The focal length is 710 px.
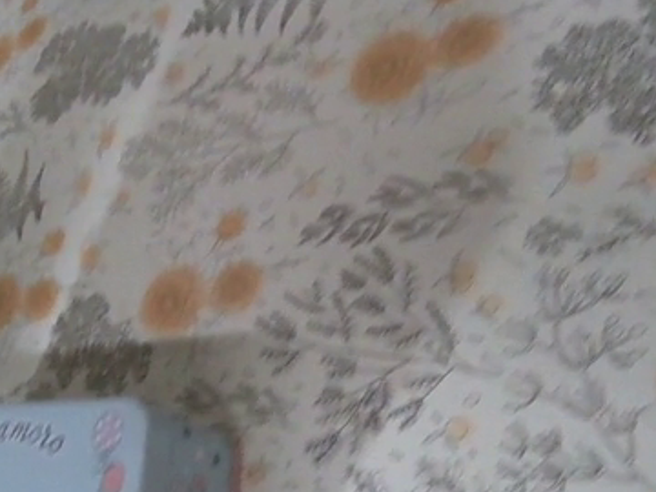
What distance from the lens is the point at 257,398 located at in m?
0.343

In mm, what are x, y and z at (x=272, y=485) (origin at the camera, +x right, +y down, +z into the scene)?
(-26, 110, 321)

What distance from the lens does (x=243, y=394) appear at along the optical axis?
347 mm

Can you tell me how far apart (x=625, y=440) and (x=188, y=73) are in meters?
0.332

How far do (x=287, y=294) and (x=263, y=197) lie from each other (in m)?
0.062

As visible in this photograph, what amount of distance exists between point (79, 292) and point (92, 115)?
0.443 feet

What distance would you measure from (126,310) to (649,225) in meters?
0.271

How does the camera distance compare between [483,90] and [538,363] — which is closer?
[538,363]

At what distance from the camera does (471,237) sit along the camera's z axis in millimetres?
330

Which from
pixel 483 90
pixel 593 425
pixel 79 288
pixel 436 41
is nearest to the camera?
pixel 593 425

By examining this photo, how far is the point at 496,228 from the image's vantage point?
32.6 centimetres

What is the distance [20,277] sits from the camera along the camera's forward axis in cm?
45.4

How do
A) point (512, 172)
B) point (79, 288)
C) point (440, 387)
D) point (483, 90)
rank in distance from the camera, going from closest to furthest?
point (440, 387) < point (512, 172) < point (483, 90) < point (79, 288)

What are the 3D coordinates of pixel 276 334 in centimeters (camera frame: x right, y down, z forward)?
(-2.6, 4.4, 35.3)

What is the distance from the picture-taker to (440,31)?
38.4 centimetres

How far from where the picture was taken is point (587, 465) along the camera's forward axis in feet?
0.891

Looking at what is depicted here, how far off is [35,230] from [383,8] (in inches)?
10.44

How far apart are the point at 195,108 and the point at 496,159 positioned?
0.645 feet

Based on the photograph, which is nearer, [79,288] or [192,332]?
[192,332]

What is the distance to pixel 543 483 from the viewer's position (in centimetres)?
27.5

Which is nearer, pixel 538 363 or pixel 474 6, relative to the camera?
pixel 538 363

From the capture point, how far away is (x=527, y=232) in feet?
1.048

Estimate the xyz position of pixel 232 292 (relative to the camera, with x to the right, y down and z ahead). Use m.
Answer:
(-0.051, 0.025, 0.374)
